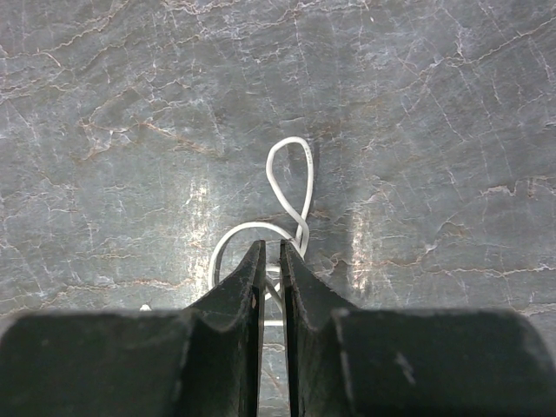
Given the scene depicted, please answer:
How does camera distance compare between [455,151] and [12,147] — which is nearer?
[455,151]

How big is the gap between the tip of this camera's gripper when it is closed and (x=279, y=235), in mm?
30

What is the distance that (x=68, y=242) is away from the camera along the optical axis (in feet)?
0.640

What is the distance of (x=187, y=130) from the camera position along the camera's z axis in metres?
0.182

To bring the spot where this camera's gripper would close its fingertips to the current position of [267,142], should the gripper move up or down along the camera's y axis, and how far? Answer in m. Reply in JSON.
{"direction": "up", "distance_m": 0.053}

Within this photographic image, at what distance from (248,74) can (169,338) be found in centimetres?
16.5

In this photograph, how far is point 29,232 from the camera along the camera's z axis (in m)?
0.198

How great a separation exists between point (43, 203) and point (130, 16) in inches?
4.61

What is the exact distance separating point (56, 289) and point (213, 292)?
156 millimetres

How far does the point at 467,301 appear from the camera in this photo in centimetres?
16.9

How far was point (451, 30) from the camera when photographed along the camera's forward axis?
0.533 ft

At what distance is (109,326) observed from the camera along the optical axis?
0.110 ft

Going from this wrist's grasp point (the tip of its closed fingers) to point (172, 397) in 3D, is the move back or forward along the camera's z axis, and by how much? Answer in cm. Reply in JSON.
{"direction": "back", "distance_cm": 11.6}

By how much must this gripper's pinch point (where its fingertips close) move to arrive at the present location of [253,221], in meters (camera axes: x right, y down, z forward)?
(-0.010, -0.011, 0.031)

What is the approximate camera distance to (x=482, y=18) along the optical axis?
0.161 m

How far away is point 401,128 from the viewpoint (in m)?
0.168

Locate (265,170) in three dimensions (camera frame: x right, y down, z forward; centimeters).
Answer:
(-0.6, -2.0, 17.8)

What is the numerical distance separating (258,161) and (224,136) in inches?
0.88

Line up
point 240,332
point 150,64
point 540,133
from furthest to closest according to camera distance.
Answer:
1. point 150,64
2. point 540,133
3. point 240,332

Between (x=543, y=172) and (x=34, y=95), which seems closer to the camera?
(x=543, y=172)

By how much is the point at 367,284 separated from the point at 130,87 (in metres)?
0.165

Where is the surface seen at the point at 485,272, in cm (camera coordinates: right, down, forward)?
(10.4, 3.1, 16.7)

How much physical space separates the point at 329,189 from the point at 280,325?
0.252ft

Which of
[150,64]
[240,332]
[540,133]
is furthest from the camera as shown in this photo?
[150,64]

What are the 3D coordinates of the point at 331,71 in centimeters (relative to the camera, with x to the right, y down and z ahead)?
(2.8, -6.9, 17.1)

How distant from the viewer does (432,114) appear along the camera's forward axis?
0.166m
